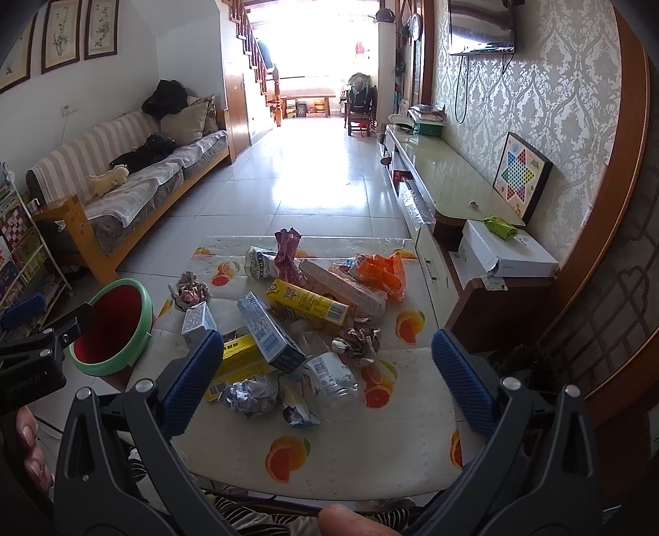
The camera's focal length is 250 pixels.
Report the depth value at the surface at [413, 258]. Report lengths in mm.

548mm.

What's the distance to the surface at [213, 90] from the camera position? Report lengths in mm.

Roughly 1936mm.

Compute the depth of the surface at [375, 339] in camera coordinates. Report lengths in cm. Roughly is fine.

Looks like 36cm.

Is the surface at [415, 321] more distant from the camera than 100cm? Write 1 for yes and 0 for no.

0

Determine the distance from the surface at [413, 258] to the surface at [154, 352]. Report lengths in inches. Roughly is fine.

Estimated: 22in.

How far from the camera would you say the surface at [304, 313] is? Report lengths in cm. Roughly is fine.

The surface at [304, 313] sits about 38cm away.

